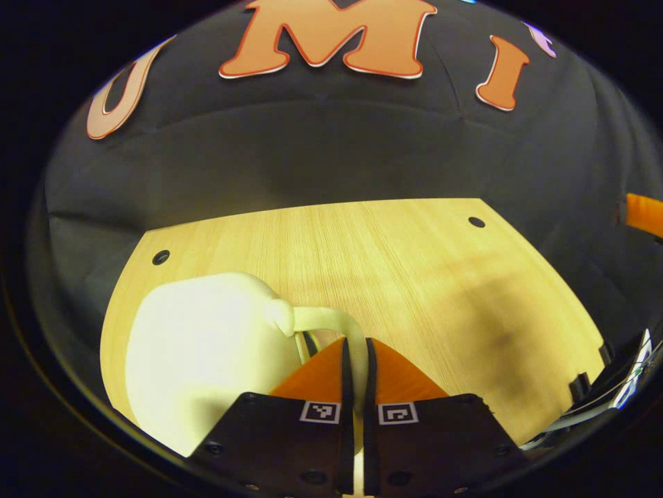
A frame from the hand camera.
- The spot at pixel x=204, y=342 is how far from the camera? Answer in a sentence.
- The spot at pixel x=204, y=342 sits about 12.3 cm away.
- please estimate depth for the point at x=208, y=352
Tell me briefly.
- About 11.8 cm.
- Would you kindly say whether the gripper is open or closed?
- Closed, around something pale
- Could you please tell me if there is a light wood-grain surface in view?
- Yes, there is.
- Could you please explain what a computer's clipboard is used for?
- It temporarily holds copied or cut content so that it can be pasted elsewhere.
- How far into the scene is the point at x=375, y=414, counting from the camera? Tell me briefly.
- Close to 6.0 cm.
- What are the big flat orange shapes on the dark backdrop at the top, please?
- Letters of the alphabet
